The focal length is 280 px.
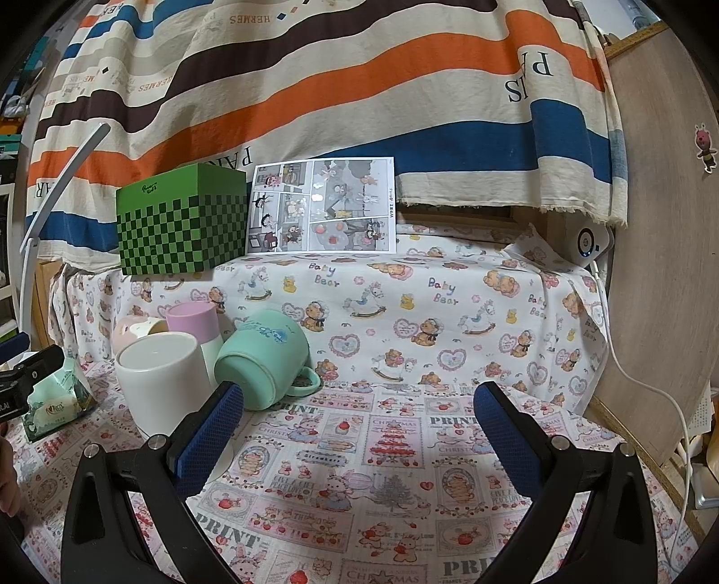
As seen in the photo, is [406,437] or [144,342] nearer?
[144,342]

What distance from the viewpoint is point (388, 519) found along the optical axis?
153 mm

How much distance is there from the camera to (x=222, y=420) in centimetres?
8.5

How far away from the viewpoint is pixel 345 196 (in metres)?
0.394

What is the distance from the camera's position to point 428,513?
0.155 metres

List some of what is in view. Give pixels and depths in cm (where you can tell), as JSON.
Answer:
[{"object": "comic sheet", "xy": [324, 205], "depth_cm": 39.3}, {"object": "mint green cup", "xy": [265, 355], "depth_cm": 25.4}, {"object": "wooden panel", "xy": [665, 270]}, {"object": "pink-topped white cup", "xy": [193, 321], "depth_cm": 26.0}]

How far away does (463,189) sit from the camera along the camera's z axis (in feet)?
1.019

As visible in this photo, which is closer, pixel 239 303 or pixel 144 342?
pixel 144 342

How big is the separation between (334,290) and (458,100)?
0.288 m

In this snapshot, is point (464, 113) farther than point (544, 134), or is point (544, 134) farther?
point (464, 113)

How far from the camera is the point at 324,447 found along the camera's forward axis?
0.229 meters

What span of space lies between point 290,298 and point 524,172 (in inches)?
13.01

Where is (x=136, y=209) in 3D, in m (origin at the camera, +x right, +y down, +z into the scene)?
(-0.304, -0.128, 0.270)

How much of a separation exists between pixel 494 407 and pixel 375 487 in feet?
0.496

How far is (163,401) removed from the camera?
0.471 feet

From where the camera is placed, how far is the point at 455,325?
306mm

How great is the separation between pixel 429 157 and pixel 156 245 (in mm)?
386

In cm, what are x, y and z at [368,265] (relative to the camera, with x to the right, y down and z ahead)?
(1.0, -4.2, 30.8)
